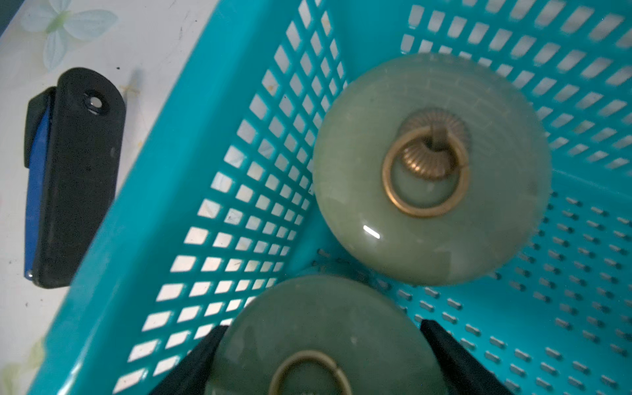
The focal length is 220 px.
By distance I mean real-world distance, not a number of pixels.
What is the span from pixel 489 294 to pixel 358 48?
16.6 centimetres

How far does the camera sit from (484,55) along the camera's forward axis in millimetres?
113

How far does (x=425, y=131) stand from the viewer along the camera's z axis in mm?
65

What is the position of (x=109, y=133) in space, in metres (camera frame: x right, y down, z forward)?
(-0.175, -0.054, 0.186)

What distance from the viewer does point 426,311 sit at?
147mm

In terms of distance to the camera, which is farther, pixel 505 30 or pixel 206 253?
pixel 505 30

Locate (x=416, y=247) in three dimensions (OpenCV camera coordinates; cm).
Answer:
(3.1, 1.3, 6.9)

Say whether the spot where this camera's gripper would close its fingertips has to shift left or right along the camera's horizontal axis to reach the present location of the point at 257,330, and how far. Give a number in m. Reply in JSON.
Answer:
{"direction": "left", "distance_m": 0.023}

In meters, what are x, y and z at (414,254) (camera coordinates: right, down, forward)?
(0.031, 0.015, 0.070)

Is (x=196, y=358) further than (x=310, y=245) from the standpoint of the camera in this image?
No

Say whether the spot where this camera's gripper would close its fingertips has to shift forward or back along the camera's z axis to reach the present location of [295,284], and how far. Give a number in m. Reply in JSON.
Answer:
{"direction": "back", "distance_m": 0.020}

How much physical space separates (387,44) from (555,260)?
0.164 meters

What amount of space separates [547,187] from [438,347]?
6.2 centimetres

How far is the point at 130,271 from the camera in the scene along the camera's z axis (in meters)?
0.067

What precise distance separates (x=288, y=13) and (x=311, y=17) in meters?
0.017

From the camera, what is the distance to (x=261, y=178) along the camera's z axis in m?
0.105

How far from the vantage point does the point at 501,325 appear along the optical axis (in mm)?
142

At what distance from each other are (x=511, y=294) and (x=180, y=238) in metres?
0.191

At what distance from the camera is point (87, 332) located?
0.065 meters

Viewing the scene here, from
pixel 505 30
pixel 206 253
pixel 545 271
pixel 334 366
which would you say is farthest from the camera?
pixel 545 271

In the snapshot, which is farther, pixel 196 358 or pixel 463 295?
pixel 463 295

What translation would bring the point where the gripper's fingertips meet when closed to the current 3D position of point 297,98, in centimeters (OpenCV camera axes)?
(-1.4, -9.8, 1.4)

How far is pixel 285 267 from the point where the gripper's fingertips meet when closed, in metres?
0.071

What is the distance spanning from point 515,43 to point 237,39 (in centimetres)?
12.4

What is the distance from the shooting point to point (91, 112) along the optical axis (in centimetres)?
17.7

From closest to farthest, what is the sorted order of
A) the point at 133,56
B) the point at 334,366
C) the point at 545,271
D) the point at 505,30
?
the point at 334,366
the point at 505,30
the point at 545,271
the point at 133,56

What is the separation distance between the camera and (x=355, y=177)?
73 mm
